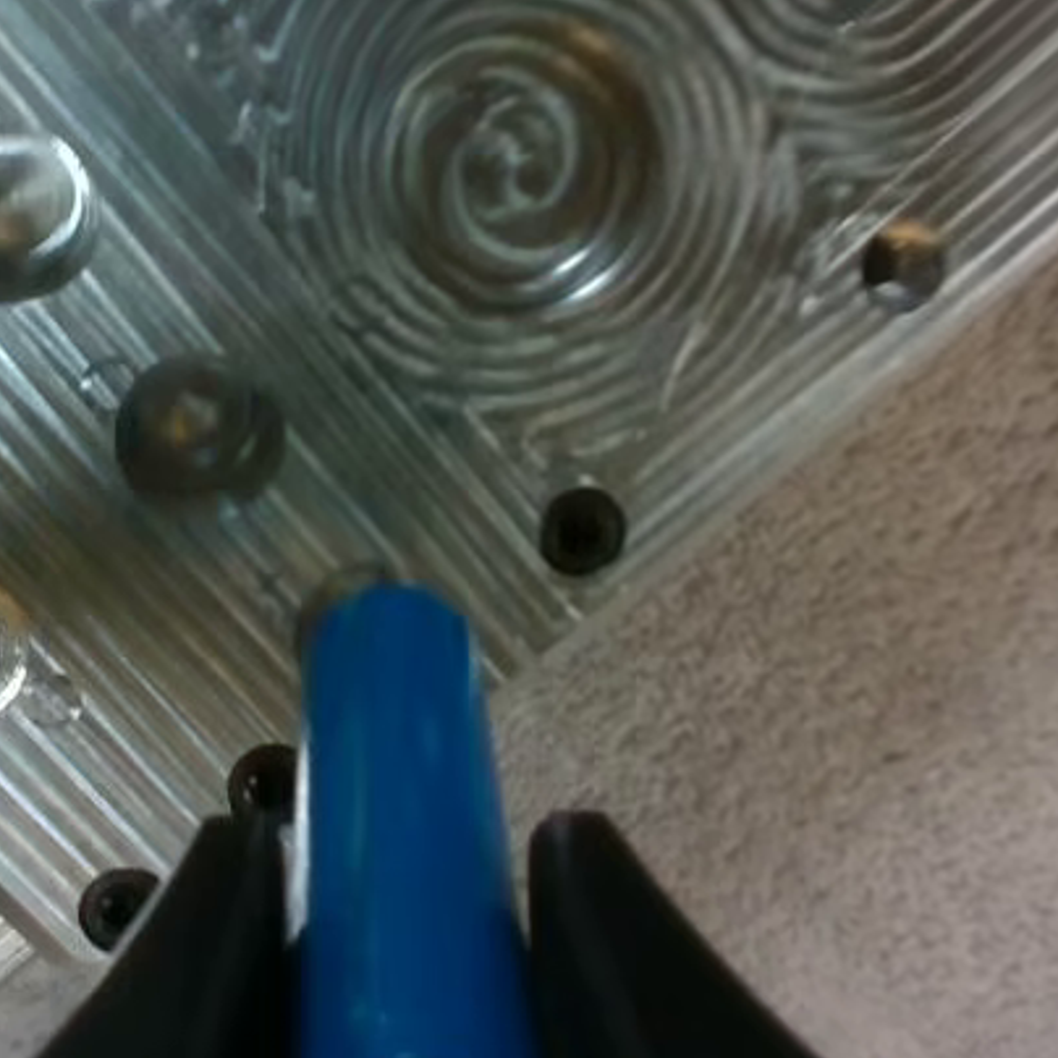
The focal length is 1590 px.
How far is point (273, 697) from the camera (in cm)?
18.0
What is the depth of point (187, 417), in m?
0.17
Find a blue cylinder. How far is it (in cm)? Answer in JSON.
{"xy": [415, 978], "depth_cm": 9.5}
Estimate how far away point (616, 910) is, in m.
0.09
